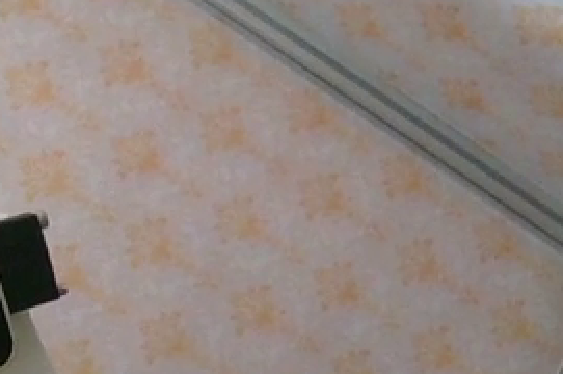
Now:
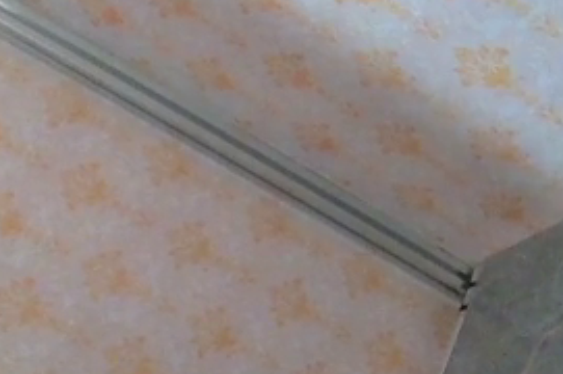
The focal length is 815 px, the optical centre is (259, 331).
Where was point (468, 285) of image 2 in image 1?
out of view
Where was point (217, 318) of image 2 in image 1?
[343, 273]
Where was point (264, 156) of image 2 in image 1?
[406, 111]
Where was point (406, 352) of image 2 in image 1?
[533, 323]
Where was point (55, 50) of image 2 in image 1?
out of view
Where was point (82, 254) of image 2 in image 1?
[215, 198]
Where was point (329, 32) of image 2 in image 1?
out of view
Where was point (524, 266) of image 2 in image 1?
out of view
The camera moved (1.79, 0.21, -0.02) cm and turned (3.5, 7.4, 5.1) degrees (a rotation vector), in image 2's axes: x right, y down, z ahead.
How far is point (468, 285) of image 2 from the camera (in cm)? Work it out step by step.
Same point in image 1: out of view, so can't triangulate
Estimated depth ≈ 90.7 cm
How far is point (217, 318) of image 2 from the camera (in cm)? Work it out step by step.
Same point in image 1: (343, 273)
Lens distortion: small
With the camera's turn undone = (343, 273) rotated by (-3.5, -7.4, -5.1) degrees = (234, 321)
Disparity in x = 234 − 217 = 17 px
Pixels from centre = 234 − 259 = -25 px
Depth = (focal length × move right − pixels from centre × move ahead) / disparity = (815 × 1.79 − (-25) × (-0.02)) / 17 = (1458.85 − 0.5) / 17 = 1458.35 / 17 = 85.8 cm
